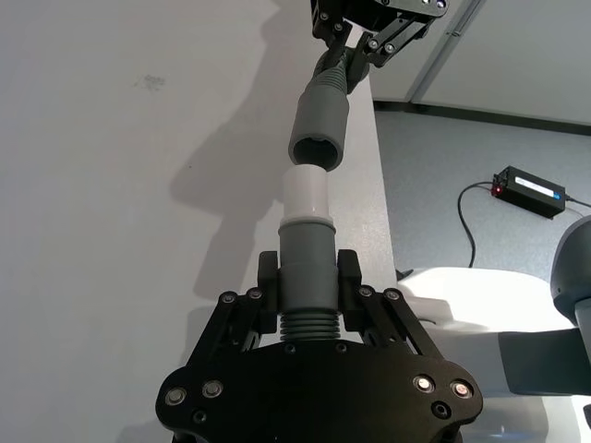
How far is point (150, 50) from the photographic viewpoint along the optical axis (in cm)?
34.9

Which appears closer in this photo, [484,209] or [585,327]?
[585,327]

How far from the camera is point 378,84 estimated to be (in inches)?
46.73

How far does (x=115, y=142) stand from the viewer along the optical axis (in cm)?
28.3

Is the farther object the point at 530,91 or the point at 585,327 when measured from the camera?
the point at 530,91

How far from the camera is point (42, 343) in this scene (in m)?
0.200

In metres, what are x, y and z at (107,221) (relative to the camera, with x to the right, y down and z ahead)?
(-0.128, -0.001, 0.248)

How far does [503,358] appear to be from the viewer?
24.72 inches

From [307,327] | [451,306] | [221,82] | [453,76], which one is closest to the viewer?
[307,327]

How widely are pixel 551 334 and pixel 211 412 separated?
71.3cm

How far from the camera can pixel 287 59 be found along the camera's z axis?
40.9cm

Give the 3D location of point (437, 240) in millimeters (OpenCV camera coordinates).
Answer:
(428, 52, 1089)

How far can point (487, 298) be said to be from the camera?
0.800m

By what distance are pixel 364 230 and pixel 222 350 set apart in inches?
7.86

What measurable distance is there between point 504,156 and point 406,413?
1.519 meters

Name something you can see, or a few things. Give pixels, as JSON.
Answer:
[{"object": "cable", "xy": [468, 225]}]

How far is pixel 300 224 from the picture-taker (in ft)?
0.516

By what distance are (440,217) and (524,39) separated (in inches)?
21.91
